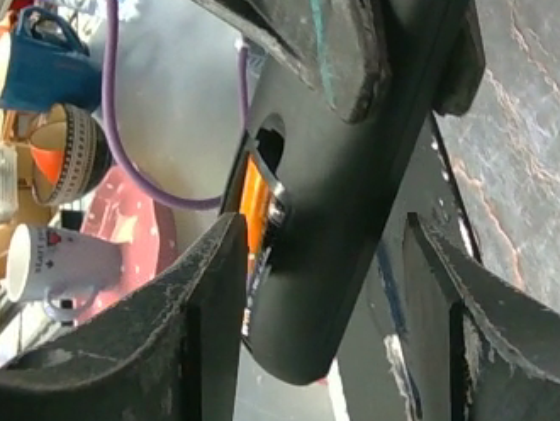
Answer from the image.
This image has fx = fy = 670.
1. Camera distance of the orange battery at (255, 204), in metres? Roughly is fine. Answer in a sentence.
The z-distance from the camera to the orange battery at (255, 204) is 0.15 m.
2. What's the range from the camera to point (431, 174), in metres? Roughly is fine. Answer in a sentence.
Point (431, 174) has a depth from the camera of 0.35 m.
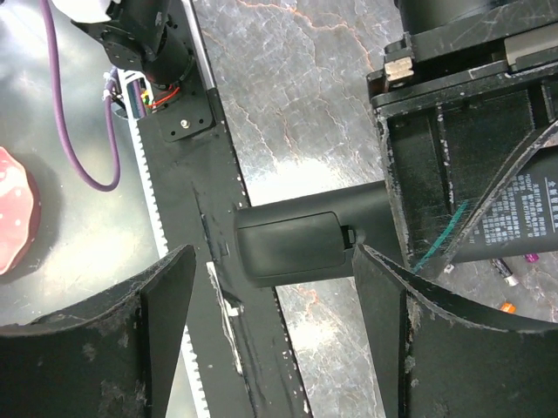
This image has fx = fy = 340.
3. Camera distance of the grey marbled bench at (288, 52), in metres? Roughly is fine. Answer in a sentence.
The z-distance from the camera to the grey marbled bench at (288, 52) is 0.41 m.
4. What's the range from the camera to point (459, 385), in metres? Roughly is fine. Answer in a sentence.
Point (459, 385) has a depth from the camera of 0.07 m.
